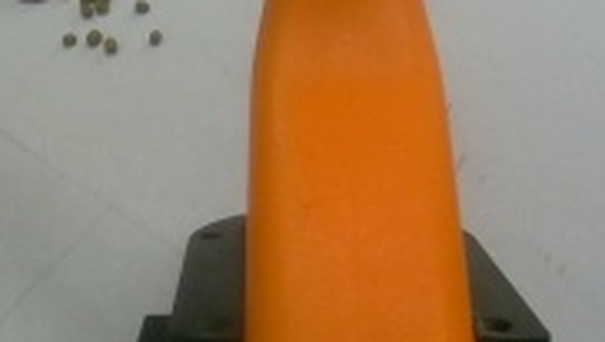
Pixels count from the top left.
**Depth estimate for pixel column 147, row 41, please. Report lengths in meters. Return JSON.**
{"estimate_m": 0.244}

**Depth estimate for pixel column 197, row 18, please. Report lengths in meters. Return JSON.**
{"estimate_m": 0.251}

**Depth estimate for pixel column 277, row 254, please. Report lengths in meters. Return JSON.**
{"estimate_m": 0.075}

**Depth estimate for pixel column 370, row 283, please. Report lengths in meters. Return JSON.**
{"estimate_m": 0.073}

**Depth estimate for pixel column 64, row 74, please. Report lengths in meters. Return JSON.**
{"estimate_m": 0.235}

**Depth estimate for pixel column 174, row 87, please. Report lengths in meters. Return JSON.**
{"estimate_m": 0.233}

